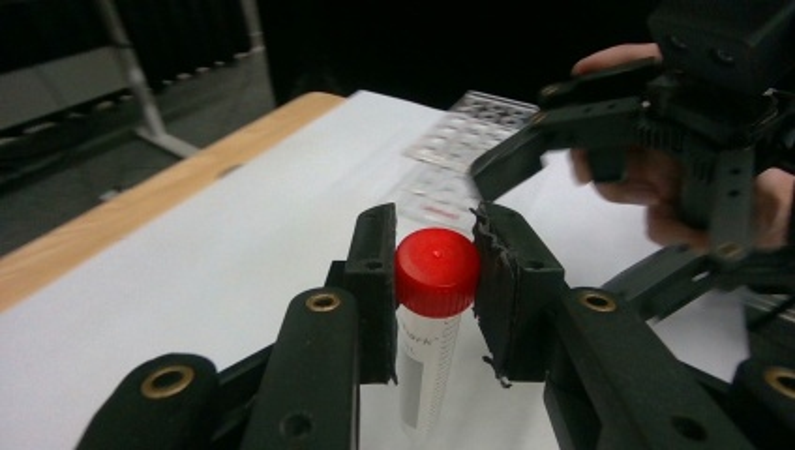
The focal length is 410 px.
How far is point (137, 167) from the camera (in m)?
1.549
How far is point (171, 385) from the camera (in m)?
0.060
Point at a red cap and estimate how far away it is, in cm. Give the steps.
Pixel: (437, 259)
Edge pixels: (437, 229), (437, 317)
Span in the image = 317 − 229 = 88 px
Physical span ≈ 2.3 cm
Distance from the camera = focal length × physical span ÷ span in the image = 410 × 2.3 ÷ 88 = 10.7 cm
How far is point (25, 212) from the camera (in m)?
1.336
